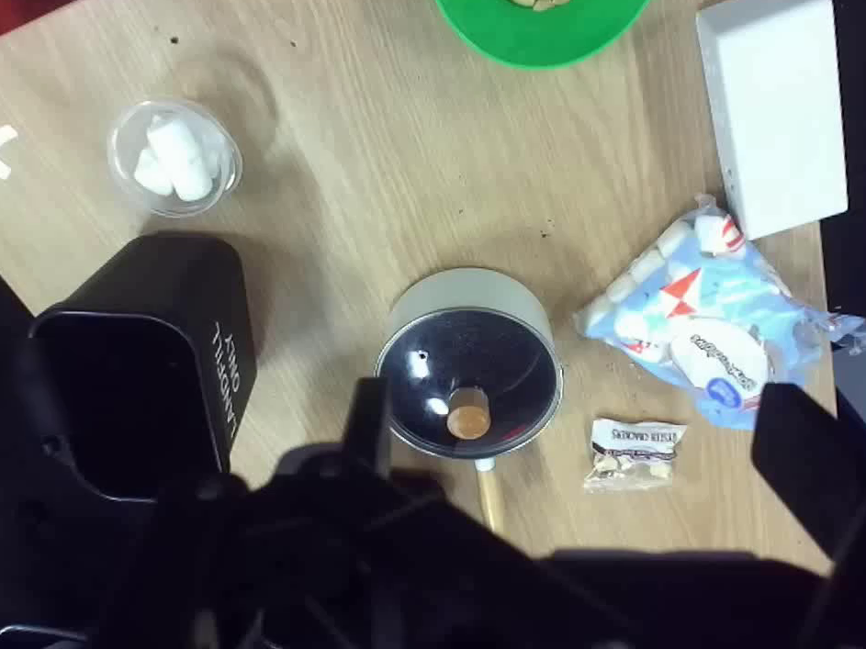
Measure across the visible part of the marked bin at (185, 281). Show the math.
Physical size ≈ 18.8 cm
Edge pixels: (31, 384), (254, 353)
Size in pixels = sqrt((254 - 31)^2 + (384 - 353)^2) = 225 px
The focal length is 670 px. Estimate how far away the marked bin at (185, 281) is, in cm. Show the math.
Distance = focal length * physical size / size in pixels = 670 * 18.8 / 225 = 56.0 cm
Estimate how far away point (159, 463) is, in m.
0.590
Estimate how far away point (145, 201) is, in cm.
54.1
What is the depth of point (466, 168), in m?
0.587
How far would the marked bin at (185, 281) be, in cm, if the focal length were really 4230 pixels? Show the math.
Distance = focal length * physical size / size in pixels = 4230 * 18.8 / 225 = 353.4 cm
